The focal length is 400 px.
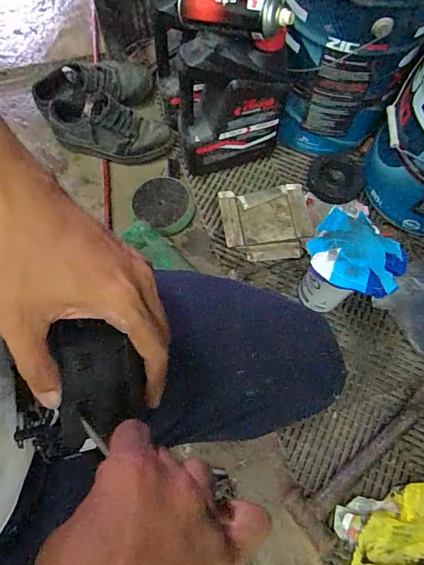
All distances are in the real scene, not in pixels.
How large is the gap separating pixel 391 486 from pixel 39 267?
2.283 feet

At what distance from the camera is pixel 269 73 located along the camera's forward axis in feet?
2.31

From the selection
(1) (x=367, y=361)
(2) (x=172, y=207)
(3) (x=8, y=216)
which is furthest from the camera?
(2) (x=172, y=207)

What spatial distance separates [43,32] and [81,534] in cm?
127.6

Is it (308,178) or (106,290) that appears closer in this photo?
(106,290)

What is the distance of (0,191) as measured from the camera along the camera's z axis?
0.818 ft

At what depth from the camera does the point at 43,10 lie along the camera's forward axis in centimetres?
110.0

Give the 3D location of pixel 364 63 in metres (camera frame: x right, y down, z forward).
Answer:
(0.259, -0.372, 0.679)

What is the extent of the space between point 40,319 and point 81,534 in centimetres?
12.7

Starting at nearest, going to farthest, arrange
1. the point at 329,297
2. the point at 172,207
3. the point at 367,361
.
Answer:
the point at 329,297 → the point at 367,361 → the point at 172,207

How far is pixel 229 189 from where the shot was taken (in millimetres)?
884

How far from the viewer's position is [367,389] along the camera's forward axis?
0.74m

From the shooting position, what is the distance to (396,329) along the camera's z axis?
77.4 centimetres

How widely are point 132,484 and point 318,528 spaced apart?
0.58 meters

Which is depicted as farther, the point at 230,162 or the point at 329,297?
the point at 230,162

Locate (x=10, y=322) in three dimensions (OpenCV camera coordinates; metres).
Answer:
(-0.122, 0.025, 0.243)

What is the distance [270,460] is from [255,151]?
2.039ft

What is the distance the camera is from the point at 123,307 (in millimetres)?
254

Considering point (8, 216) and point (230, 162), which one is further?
point (230, 162)

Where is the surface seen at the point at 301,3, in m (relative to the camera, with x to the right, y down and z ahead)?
(0.147, -0.459, 0.659)

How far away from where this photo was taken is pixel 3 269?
24.2 cm

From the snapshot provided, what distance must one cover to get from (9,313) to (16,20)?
3.956 feet

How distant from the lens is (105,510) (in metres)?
0.17
